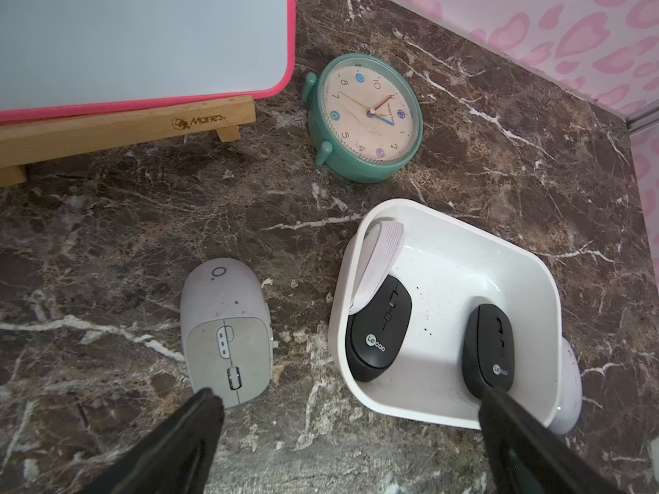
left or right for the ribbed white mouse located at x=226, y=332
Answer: Going by the photo, left.
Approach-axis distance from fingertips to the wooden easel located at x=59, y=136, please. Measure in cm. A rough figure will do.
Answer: About 12 centimetres.
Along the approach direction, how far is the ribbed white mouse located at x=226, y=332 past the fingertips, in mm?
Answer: 90 millimetres along the approach axis.
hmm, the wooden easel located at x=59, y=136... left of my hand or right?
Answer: Left, I think.
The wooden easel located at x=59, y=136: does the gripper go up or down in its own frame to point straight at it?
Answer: To aim directly at the wooden easel located at x=59, y=136, the end effector must shift, in its own frame, up.
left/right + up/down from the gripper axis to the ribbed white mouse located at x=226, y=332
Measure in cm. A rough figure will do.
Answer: It's 9 centimetres to the left and 5 centimetres down.
